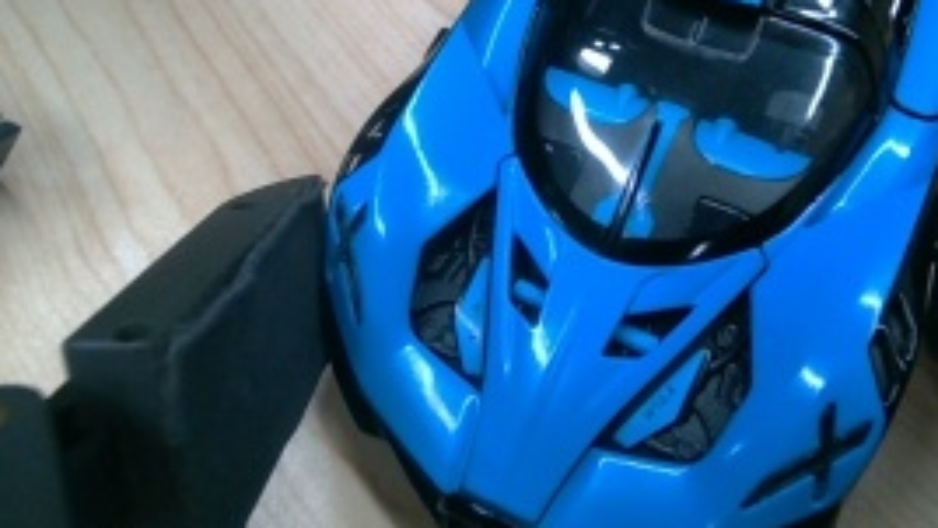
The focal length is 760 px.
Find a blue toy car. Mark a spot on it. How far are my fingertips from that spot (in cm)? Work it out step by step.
Where the fingertips would meet: pixel (629, 204), depth: about 11.2 cm
Blue toy car: pixel (645, 169), depth: about 7.6 cm
Ahead = object depth - fingertip depth = 7.6 - 11.2 = -3.6 cm
Right of the fingertips: about -0.1 cm
Down from the fingertips: about -0.6 cm
Total distance = sqrt(ahead^2 + right^2 + down^2) = sqrt((-3.6)^2 + (-0.1)^2 + (-0.6)^2) = 3.7 cm
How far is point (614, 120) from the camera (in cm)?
7.8
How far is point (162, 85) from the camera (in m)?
0.127
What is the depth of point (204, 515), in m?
0.061
